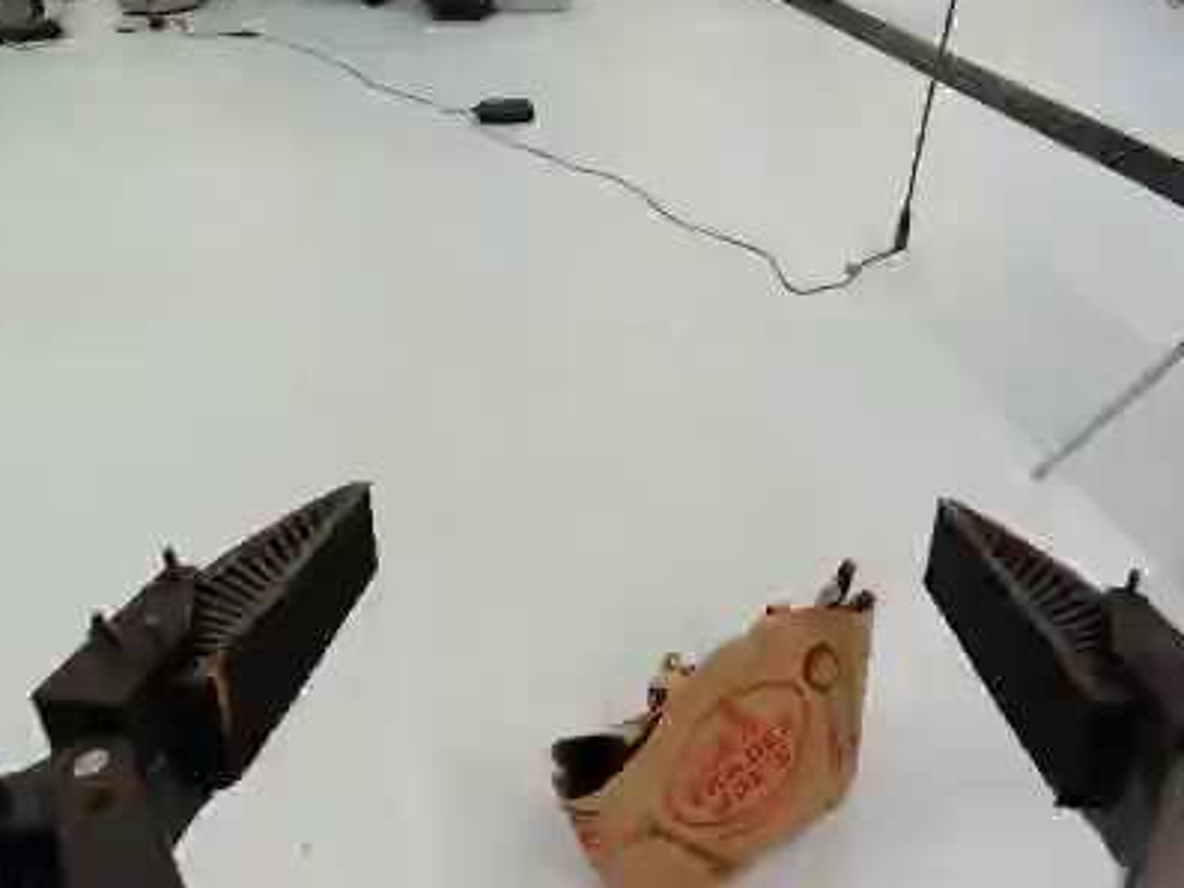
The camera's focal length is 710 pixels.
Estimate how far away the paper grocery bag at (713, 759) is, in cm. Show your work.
Physical size ≈ 34.6 cm
Opposite edges: (582, 843), (866, 662)
Size in the image = √((866 − 582)² + (843 − 662)²) = 337 px
Depth = focal length × physical size / size in the image = 710 × 34.6 / 337 = 72.9 cm
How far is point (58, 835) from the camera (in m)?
0.092
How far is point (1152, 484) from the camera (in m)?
1.290
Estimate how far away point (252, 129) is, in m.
2.383
